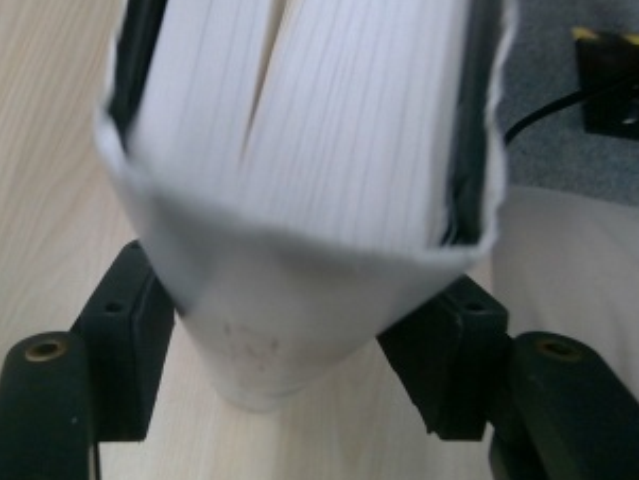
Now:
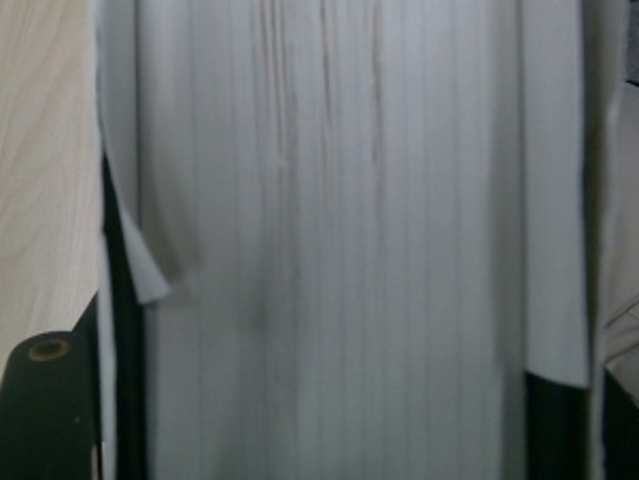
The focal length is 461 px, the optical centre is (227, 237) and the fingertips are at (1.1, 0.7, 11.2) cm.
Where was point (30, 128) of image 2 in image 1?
[58, 219]
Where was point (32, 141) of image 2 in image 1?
[59, 230]
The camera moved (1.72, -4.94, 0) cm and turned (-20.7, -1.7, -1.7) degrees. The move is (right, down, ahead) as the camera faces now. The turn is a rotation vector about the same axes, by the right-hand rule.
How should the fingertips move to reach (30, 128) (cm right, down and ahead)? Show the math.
In image 1: (58, 219)
Lens distortion: small
Without the rotation = (58, 219) rotated by (20.7, 1.7, 1.7) degrees = (63, 38)
Parallax in y = 38 − 128 = -90 px
Pixels from centre = 38 − 237 = -199 px
Depth = (focal length × move down − pixels from centre × move ahead) / parallax = (461 × (-4.94) − (-199) × 0) / (-90) = (-2277.34 − 0) / (-90) = -2277.34 / (-90) = 25.3 cm
Right of the camera = (x − centre x) × depth / focal length = (30 − 227) × 25.3 / 461 = -10.8 cm
Down from the camera = (y − centre y) × depth / focal length = (128 − 237) × 25.3 / 461 = -6.0 cm
From the fingertips = (right, down, depth) − fingertips = (-10.8, -6.0, 25.3) − (1.1, 0.7, 11.2) = (-11.9, -6.7, 14.1) cm
Between the fingers? no
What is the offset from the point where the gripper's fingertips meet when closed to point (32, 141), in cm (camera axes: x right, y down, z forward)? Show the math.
In image 1: (59, 230)
Lens distortion: small
Without the rotation = (59, 230) rotated by (20.7, 1.7, 1.7) degrees = (65, 50)
Parallax in y = 50 − 141 = -91 px
Pixels from centre = 50 − 237 = -187 px
Depth = (focal length × move down − pixels from centre × move ahead) / parallax = (461 × (-4.94) − (-187) × 0) / (-91) = (-2277.34 − 0) / (-91) = -2277.34 / (-91) = 25.0 cm
Right of the camera = (x − centre x) × depth / focal length = (32 − 227) × 25.0 / 461 = -10.6 cm
Down from the camera = (y − centre y) × depth / focal length = (141 − 237) × 25.0 / 461 = -5.2 cm
From the fingertips = (right, down, depth) − fingertips = (-10.6, -5.2, 25.0) − (1.1, 0.7, 11.2) = (-11.7, -5.9, 13.8) cm
Between the fingers? no
